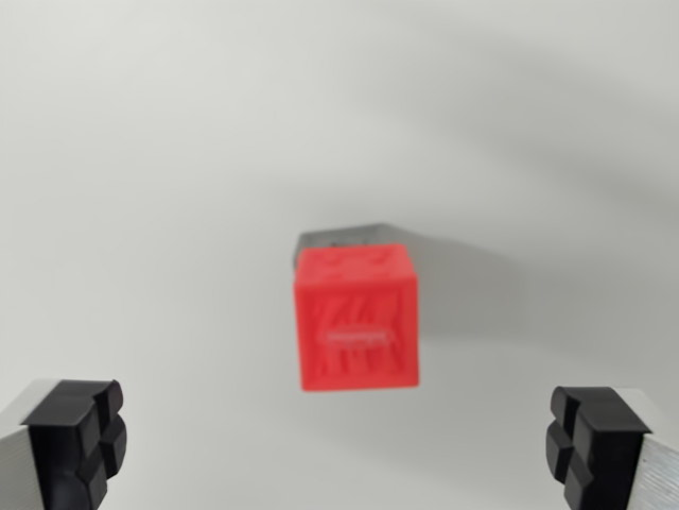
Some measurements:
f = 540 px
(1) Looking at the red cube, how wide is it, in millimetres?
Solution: 52
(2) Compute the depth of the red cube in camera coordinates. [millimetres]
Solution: 233
